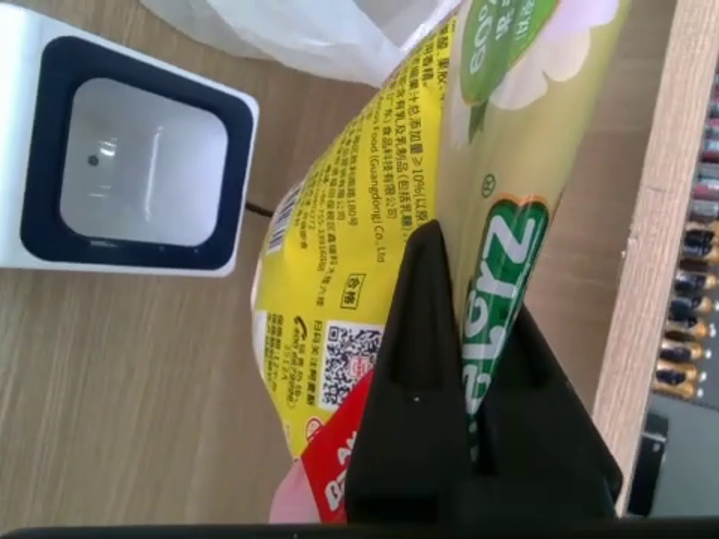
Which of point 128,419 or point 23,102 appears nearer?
point 23,102

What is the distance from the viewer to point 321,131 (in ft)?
1.25

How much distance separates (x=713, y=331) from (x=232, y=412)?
213.5cm

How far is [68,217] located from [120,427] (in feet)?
0.51

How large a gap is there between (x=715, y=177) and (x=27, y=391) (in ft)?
8.09

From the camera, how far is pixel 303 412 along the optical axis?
0.438 ft

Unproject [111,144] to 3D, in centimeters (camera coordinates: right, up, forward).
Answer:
(-9.9, 5.1, 20.6)

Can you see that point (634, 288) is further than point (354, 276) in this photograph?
Yes

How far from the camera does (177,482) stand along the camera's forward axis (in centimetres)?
34.1

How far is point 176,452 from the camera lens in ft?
1.10

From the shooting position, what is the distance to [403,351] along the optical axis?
8.7cm

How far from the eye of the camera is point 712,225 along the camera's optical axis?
195.3 cm

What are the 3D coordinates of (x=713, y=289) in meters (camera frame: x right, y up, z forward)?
(1.482, -0.085, 1.913)

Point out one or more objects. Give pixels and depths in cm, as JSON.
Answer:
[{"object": "worktop", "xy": [60, 404], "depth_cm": 27.0}, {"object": "yellow-and-green snack packet", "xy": [373, 225], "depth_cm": 11.9}, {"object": "white scanner", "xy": [120, 165], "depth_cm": 21.0}]

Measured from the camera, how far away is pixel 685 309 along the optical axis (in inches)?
76.16

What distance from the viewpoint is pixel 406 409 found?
7.6 cm

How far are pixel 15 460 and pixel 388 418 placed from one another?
10.41 inches

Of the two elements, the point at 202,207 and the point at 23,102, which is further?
the point at 202,207
